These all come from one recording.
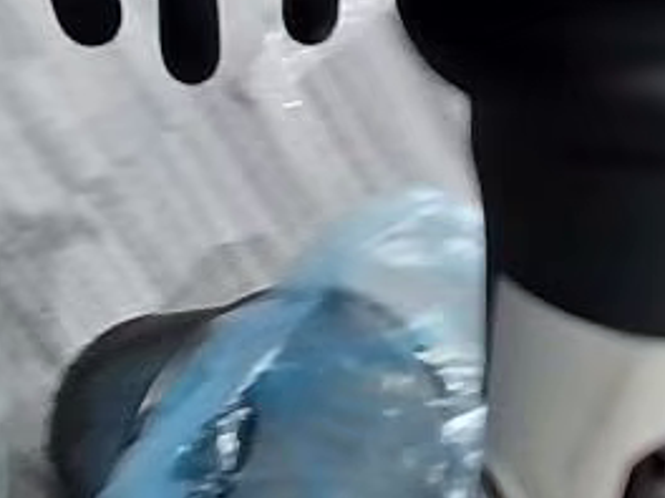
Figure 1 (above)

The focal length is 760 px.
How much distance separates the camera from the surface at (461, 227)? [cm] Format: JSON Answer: {"value_cm": 34.7}
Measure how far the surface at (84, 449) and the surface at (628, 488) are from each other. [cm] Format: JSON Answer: {"value_cm": 51.6}
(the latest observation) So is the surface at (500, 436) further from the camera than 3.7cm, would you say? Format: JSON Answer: {"value": true}
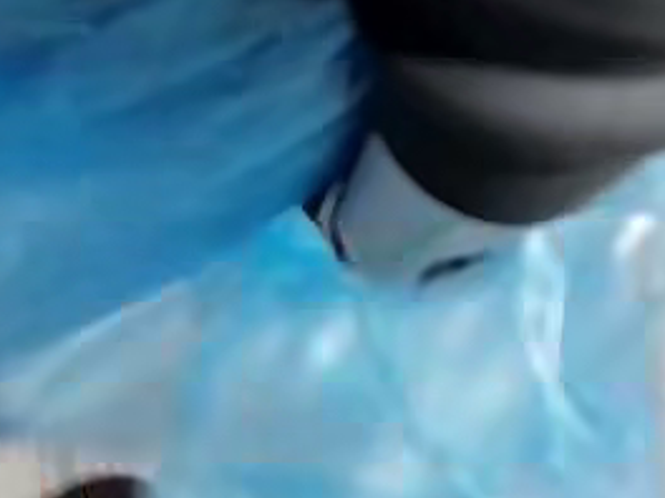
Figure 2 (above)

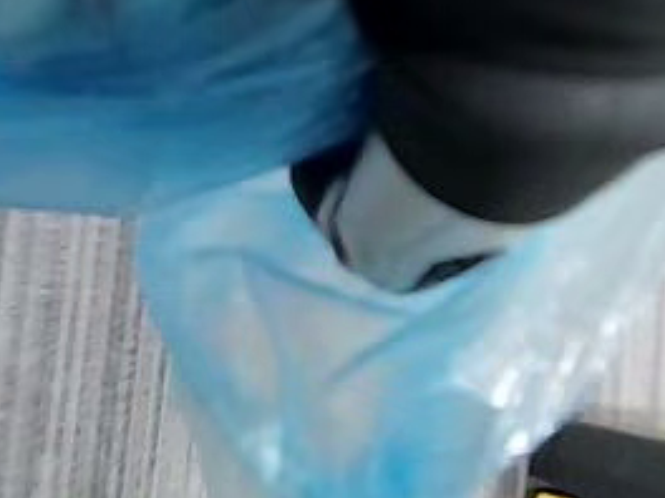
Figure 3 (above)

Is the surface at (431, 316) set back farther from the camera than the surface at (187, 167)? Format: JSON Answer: {"value": true}
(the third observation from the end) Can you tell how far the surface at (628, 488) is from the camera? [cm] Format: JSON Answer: {"value_cm": 7.4}
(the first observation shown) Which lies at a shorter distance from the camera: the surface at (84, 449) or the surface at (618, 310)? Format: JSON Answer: {"value": "surface at (618, 310)"}
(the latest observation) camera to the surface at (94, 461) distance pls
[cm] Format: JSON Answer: {"value_cm": 62.5}
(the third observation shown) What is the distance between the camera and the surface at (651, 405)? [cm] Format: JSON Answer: {"value_cm": 119.1}
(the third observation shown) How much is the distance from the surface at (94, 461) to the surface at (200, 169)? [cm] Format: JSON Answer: {"value_cm": 60.3}
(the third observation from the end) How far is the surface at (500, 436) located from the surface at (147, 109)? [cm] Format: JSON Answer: {"value_cm": 58.8}
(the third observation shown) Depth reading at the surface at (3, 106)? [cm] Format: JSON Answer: {"value_cm": 7.9}
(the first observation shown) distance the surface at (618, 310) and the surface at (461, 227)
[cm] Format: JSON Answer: {"value_cm": 28.6}
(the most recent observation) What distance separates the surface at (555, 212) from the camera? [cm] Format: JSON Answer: {"value_cm": 6.8}
